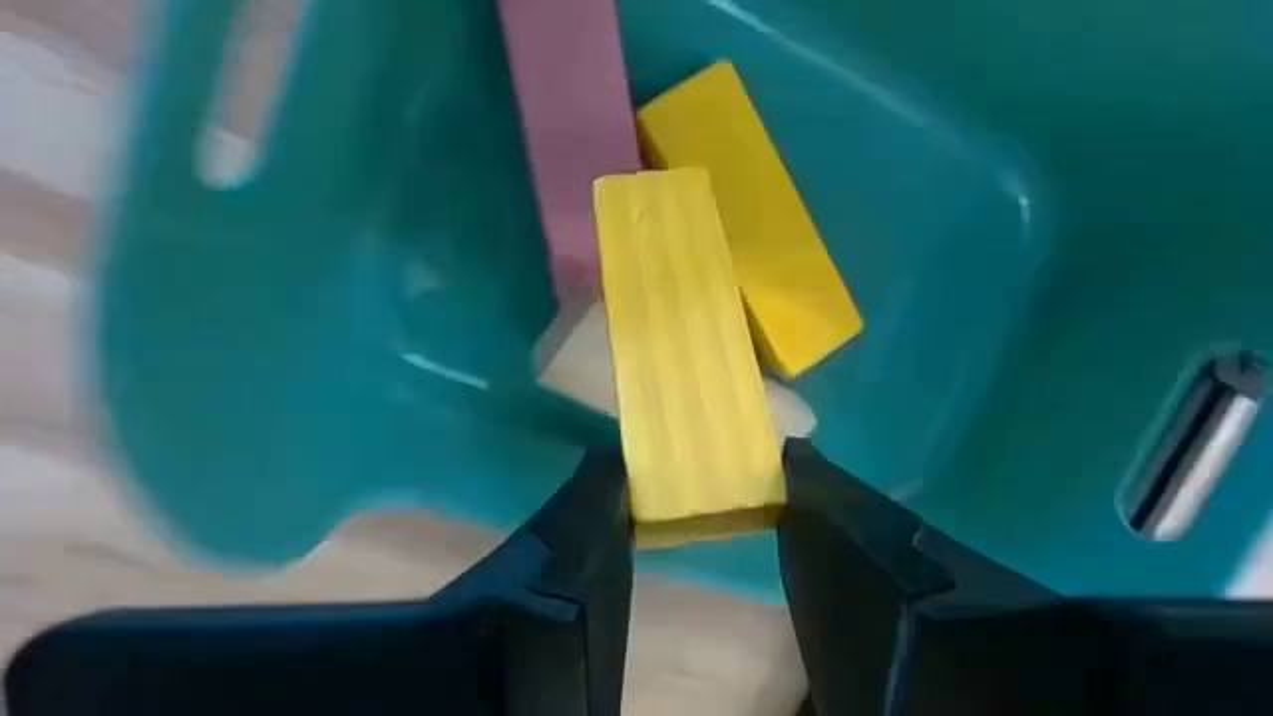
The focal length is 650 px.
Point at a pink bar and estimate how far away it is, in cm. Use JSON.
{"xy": [563, 126], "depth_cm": 13.3}
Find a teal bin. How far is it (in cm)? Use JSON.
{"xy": [1023, 142], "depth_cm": 17.3}
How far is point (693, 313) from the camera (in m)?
0.11
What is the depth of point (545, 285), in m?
0.17
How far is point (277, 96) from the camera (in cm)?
14.4
